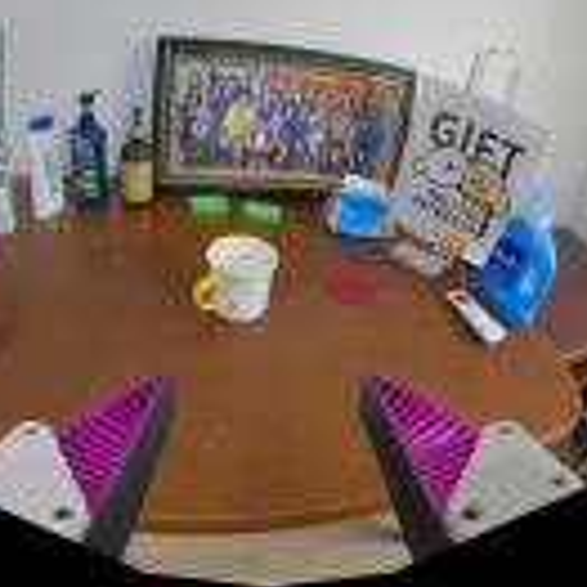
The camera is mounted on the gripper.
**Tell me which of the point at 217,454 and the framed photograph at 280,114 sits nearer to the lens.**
the point at 217,454

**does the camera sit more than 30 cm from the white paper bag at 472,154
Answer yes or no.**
yes

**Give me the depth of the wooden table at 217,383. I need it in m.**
~0.467 m

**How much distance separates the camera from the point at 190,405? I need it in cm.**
~43.3 cm

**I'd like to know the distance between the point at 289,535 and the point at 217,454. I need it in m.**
~1.040 m

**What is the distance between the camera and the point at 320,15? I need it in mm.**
~706 mm

